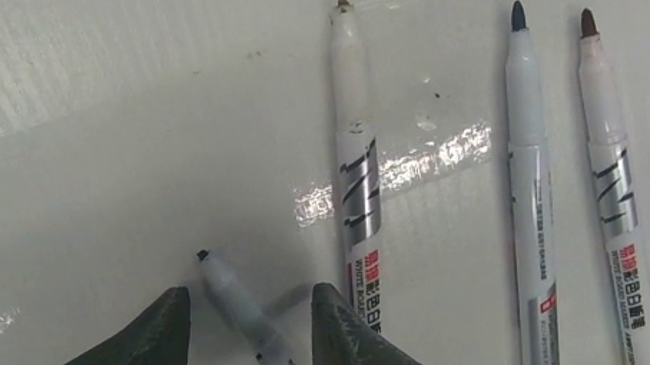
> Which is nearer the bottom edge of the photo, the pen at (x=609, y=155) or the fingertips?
the fingertips
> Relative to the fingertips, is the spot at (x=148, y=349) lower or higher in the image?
lower
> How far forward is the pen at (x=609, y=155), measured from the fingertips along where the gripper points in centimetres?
around 2.8 centimetres
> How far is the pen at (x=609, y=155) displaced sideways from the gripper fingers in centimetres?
right 9.8 centimetres
